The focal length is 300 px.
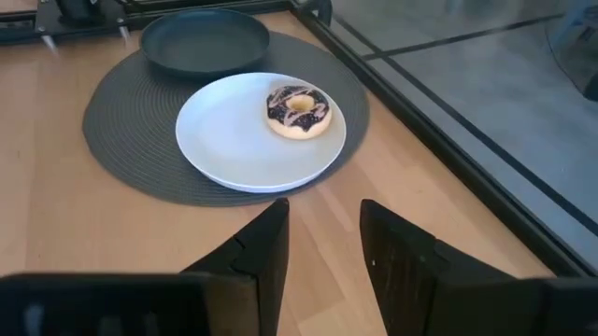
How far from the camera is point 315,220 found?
0.995 ft

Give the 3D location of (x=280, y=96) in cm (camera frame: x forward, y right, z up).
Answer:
(37.2, -2.5, 8.7)

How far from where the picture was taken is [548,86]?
2209 millimetres

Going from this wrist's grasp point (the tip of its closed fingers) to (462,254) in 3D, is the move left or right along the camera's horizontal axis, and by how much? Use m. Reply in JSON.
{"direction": "right", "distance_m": 0.026}

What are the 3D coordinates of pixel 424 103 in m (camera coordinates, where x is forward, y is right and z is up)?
(1.969, 0.802, 0.421)

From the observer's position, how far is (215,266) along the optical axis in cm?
6.1

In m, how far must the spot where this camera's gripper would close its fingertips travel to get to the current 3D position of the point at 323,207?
0.206

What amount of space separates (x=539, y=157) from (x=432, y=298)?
83.39 inches

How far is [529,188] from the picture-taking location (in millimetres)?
1558

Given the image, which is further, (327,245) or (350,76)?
(350,76)

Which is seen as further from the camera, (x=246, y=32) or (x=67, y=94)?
(x=246, y=32)

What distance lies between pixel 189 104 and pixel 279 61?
0.180 metres

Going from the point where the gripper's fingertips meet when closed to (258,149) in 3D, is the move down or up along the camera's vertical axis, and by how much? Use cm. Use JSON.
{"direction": "up", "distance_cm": 3.9}

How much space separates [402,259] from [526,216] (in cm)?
31.2

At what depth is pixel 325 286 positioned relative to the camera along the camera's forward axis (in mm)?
262

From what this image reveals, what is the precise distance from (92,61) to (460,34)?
3015 millimetres

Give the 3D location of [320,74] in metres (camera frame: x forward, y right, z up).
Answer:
(0.469, 0.030, 0.145)

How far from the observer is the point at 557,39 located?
2.694 m

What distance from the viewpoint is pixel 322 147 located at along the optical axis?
35.1 cm

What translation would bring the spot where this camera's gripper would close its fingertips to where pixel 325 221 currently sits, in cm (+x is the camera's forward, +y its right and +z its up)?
(19.4, 1.4, -3.5)

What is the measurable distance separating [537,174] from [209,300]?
2.048 m

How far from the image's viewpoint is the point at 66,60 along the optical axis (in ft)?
1.450

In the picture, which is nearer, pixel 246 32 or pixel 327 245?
pixel 327 245

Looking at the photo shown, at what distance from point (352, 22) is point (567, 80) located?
5.640 ft

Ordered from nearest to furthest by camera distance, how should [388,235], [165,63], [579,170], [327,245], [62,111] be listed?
1. [388,235]
2. [327,245]
3. [62,111]
4. [165,63]
5. [579,170]

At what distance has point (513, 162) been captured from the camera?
5.440ft

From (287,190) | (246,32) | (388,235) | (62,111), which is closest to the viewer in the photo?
(388,235)
